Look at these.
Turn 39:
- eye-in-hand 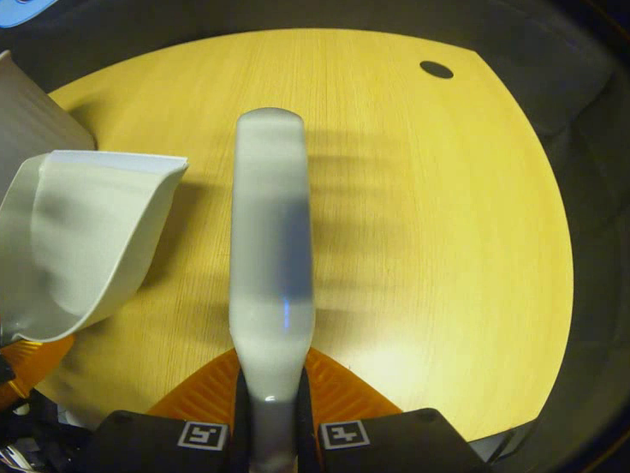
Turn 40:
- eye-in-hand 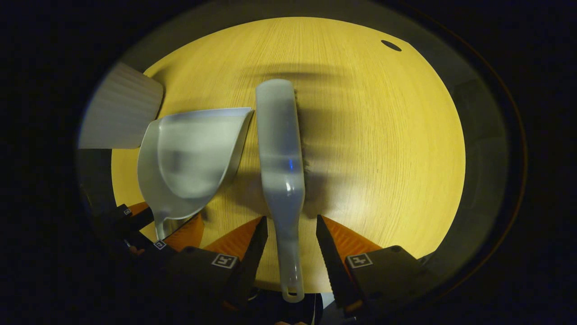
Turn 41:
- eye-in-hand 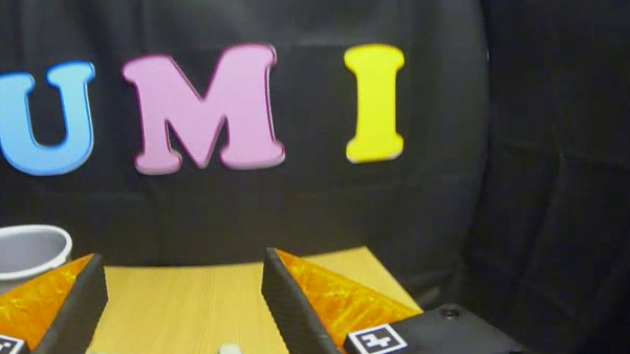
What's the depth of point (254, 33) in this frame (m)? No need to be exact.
0.50
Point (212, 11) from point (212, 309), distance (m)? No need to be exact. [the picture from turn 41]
0.55
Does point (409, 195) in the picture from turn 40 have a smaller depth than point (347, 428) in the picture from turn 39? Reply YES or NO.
NO
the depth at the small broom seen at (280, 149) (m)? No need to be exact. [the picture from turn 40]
0.11
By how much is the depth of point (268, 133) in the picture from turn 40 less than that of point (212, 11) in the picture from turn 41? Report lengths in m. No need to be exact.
0.37
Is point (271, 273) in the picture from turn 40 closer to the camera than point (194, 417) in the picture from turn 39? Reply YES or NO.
NO
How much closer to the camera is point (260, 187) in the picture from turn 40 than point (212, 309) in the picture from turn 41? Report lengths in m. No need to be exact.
0.34
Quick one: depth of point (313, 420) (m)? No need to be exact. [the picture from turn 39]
0.08
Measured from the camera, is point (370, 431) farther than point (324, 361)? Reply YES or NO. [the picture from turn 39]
NO
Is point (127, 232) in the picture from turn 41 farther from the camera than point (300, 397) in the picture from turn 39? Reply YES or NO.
YES
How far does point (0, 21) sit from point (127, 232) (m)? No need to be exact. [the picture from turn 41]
0.56
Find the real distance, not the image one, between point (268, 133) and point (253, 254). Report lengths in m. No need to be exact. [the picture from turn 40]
0.10
